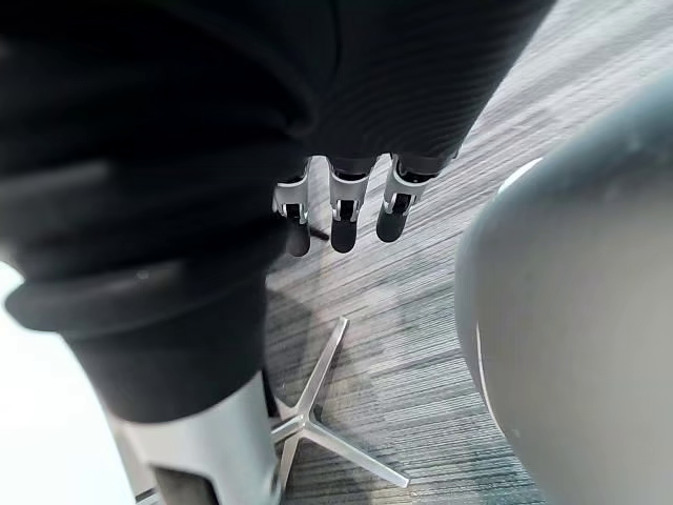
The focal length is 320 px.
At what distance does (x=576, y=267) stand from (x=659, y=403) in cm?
5.8

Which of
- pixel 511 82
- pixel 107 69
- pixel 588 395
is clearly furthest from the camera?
pixel 511 82

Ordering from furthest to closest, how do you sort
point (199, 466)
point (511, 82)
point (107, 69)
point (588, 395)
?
point (511, 82), point (588, 395), point (199, 466), point (107, 69)

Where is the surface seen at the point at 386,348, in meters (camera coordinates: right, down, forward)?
(0.125, 0.173, 0.668)

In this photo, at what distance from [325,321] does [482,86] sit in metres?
0.708

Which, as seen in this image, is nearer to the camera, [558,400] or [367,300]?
[558,400]

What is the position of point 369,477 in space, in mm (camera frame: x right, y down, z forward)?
(89, 440, 664)

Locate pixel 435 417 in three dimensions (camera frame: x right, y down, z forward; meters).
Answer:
(0.208, 0.288, 0.607)

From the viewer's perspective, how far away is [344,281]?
2.402 ft

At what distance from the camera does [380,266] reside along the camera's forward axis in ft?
2.260

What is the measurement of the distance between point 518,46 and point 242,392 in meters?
0.086

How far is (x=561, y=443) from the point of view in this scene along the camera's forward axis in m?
0.143

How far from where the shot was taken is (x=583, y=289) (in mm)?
131

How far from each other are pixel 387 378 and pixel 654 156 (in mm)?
609

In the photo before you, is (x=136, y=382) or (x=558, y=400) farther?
(x=558, y=400)

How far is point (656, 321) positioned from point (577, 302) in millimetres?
25

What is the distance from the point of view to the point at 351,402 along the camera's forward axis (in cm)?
70.1

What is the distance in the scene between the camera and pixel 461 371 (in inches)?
23.17

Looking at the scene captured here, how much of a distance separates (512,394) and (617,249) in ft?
0.258

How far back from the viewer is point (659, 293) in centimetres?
11.6

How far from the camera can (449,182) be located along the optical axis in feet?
2.047

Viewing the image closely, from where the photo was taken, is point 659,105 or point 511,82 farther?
point 511,82

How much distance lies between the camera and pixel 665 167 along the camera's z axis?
0.116 m
